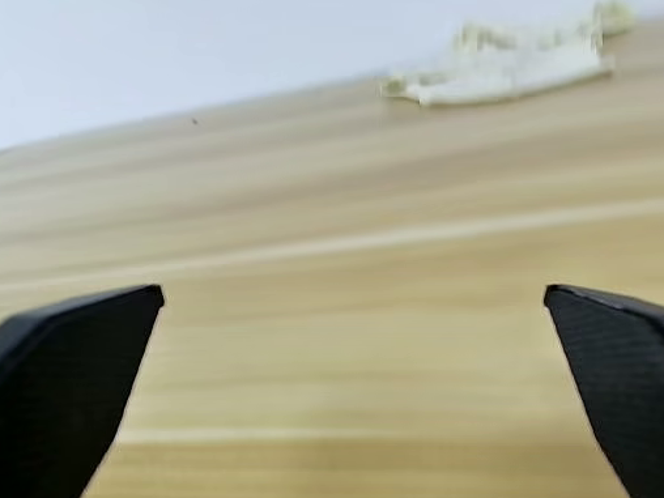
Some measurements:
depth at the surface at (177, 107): 61.3 centimetres.
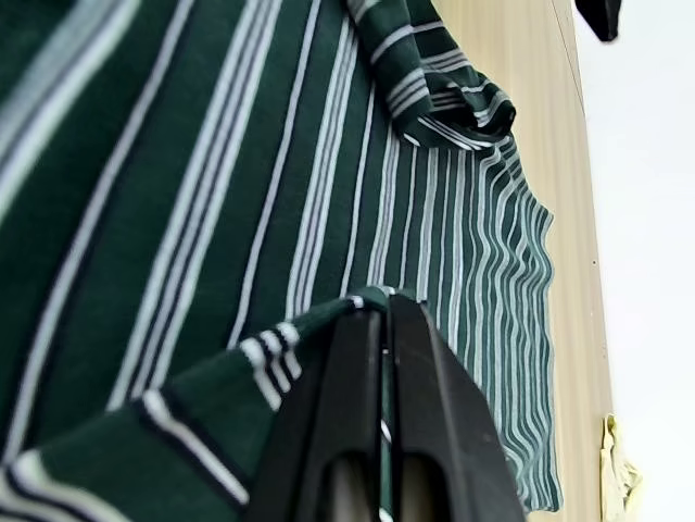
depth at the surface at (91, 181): 8.0 centimetres.
